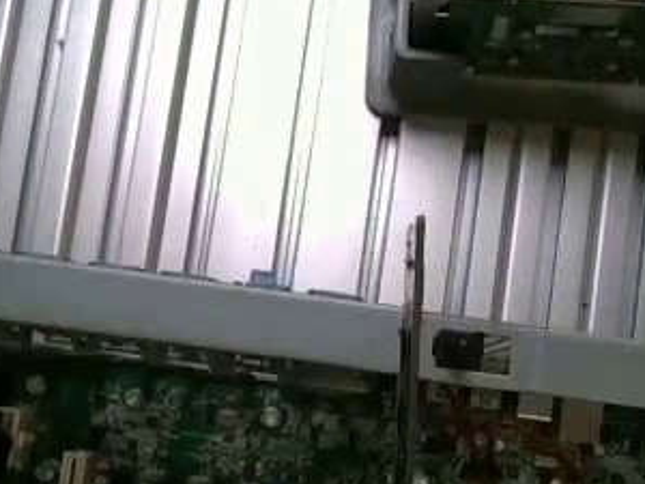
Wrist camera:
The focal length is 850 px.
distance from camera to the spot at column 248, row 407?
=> Roughly 0.36 meters
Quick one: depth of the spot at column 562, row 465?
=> Roughly 0.35 meters
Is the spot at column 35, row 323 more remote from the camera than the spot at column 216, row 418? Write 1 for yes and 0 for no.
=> 0
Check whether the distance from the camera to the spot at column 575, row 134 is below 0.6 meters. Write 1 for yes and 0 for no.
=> 1
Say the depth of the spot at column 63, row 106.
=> Roughly 0.39 meters
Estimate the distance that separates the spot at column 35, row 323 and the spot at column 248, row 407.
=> Roughly 0.16 meters
